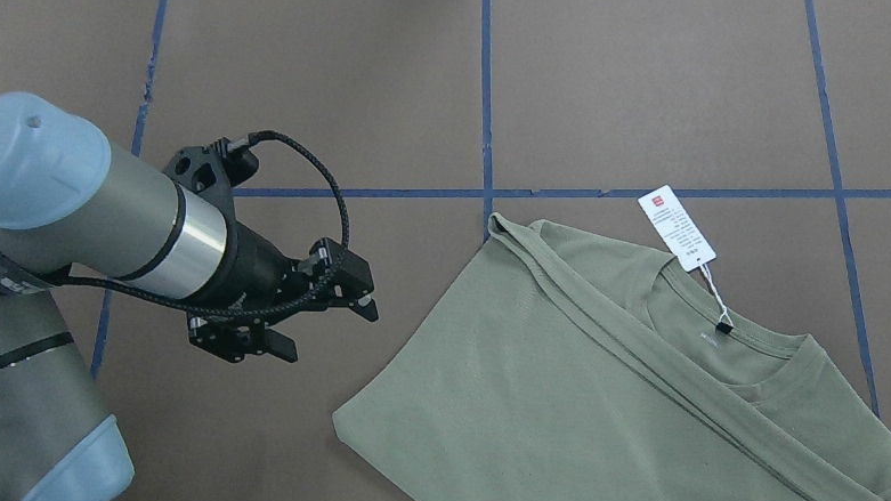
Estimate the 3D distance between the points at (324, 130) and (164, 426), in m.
0.371
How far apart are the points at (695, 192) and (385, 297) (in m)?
0.365
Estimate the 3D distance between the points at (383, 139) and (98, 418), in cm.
49.7
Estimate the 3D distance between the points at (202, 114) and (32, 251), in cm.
49.9
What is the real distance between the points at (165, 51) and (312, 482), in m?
0.551
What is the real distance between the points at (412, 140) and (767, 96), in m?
0.423
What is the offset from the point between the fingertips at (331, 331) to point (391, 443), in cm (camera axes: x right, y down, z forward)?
4.5, 11.1, 6.1
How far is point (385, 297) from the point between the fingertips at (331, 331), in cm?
14.9
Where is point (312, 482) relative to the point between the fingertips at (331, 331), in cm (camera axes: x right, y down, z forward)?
-3.6, 15.3, 7.7
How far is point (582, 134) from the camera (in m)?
0.931
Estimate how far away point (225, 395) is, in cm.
81.7
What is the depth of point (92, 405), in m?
0.518
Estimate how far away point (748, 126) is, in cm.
93.3
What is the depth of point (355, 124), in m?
0.930
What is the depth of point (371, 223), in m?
0.888
